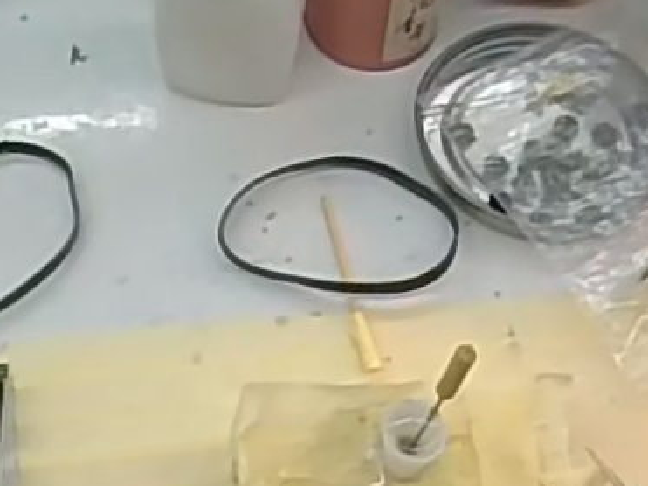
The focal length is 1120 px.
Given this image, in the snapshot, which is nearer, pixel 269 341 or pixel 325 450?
pixel 325 450

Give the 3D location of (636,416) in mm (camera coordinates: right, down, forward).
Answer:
(85, 47, 305)

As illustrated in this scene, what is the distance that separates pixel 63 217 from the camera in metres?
0.330

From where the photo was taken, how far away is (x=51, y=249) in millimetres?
325

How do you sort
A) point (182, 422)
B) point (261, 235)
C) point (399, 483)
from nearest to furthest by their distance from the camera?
point (399, 483), point (182, 422), point (261, 235)

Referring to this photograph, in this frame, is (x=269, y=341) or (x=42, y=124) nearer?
(x=269, y=341)

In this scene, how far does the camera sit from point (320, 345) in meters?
0.313

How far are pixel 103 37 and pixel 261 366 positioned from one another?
0.130 meters

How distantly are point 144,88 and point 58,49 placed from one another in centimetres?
3.3

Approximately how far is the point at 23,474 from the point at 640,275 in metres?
0.179

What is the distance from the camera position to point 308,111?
35.7 centimetres

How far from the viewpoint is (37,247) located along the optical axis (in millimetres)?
324

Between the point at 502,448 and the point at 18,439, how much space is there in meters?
0.127

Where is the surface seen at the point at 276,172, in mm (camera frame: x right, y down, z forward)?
(-15, -22, 344)

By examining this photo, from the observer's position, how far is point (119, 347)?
0.310 meters

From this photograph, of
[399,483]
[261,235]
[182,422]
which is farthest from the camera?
[261,235]

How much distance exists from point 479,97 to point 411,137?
0.028m

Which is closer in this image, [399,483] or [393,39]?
[399,483]

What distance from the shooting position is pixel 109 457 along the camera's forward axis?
11.51 inches

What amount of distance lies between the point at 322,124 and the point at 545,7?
9.1 cm

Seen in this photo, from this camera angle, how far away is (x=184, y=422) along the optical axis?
0.982 feet

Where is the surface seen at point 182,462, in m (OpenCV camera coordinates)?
(-0.037, 0.057, 0.293)

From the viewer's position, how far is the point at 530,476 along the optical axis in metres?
0.261
